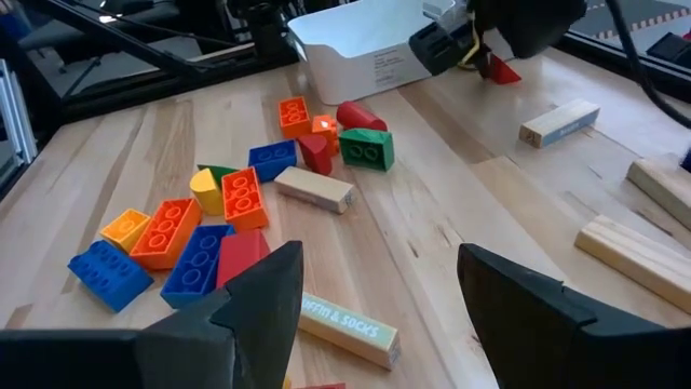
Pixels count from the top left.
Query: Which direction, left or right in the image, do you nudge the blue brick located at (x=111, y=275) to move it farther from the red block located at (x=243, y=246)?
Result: left
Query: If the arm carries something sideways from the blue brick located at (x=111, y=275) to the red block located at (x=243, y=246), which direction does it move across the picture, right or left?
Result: right
